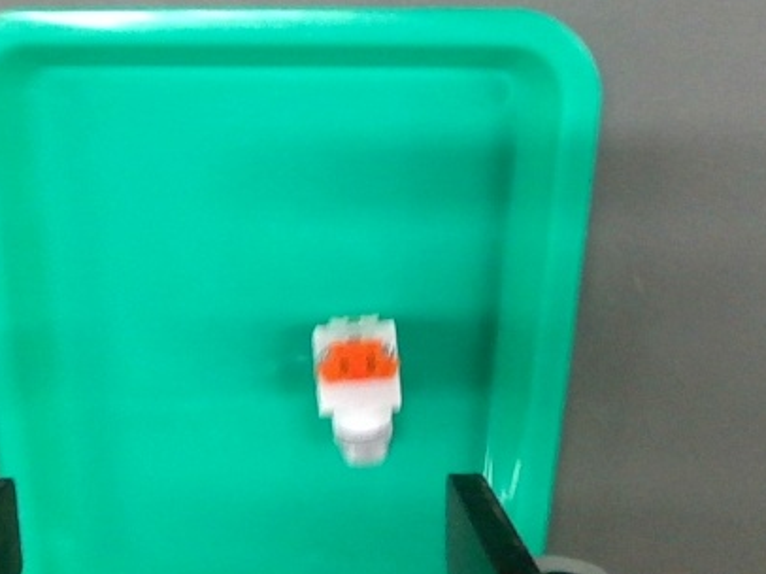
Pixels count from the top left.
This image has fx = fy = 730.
up or down in the picture so the gripper points at the green tray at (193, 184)
Tell me briefly.
Answer:
Shift up, then it points at the green tray.
Along the line the hand is pointing, how far ahead of the fingertips does the green tray lie? Tell me briefly.
Answer:
Estimated 17.4 centimeters.
My fingers vs the green tray: how far apart, left to right? Tell me briefly.
Answer:
It's 3.0 centimeters to the left.
